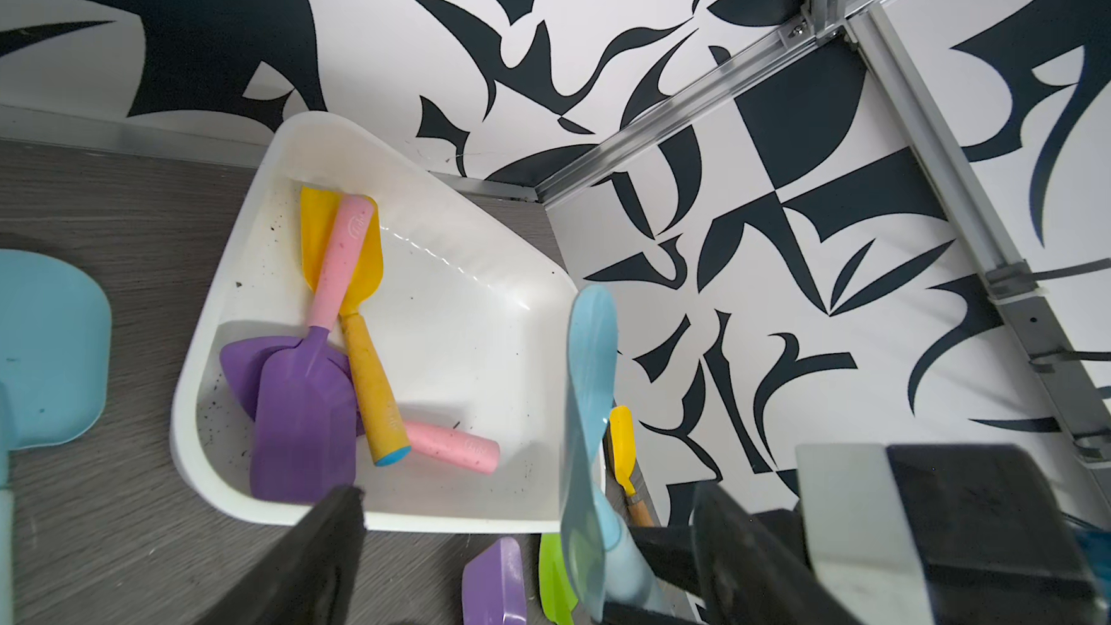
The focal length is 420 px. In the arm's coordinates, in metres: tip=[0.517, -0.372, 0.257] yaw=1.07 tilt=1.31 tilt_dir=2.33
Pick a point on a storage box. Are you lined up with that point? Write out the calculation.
Storage box: pixel (478, 311)
Going straight down, the gripper lands at: (173, 586)
Gap right in the picture ~ 0.181 m
Gap up in the picture ~ 0.244 m
Picture right, in the arm's axes = (cos(yaw), sin(yaw)) = (cos(1.07), sin(1.07)) = (0.480, 0.877)
Picture up, in the arm's axes = (-sin(yaw), cos(yaw)) = (-0.877, 0.480)
Move = gap right * picture right + gap up * picture up = 0.181 * (0.480, 0.877) + 0.244 * (-0.877, 0.480) = (-0.127, 0.276) m
New position = tip + move = (0.517, -0.372) + (-0.127, 0.276) = (0.390, -0.096) m
Length of the move = sqrt((-0.127)**2 + 0.276**2) = 0.304 m
Lined up (within 0.02 m)? 0.304 >= 0.02, so no
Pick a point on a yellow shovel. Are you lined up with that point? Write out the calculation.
Yellow shovel: pixel (371, 272)
Going straight down, the gripper lands at: (173, 586)
Gap right in the picture ~ 0.037 m
Gap up in the picture ~ 0.190 m
Picture right, in the arm's axes = (cos(yaw), sin(yaw)) = (cos(1.07), sin(1.07)) = (0.480, 0.877)
Picture up, in the arm's axes = (-sin(yaw), cos(yaw)) = (-0.877, 0.480)
Move = gap right * picture right + gap up * picture up = 0.037 * (0.480, 0.877) + 0.190 * (-0.877, 0.480) = (-0.149, 0.124) m
New position = tip + move = (0.517, -0.372) + (-0.149, 0.124) = (0.368, -0.248) m
Length of the move = sqrt((-0.149)**2 + 0.124**2) = 0.194 m
Lined up (within 0.02 m)? 0.194 >= 0.02, so no
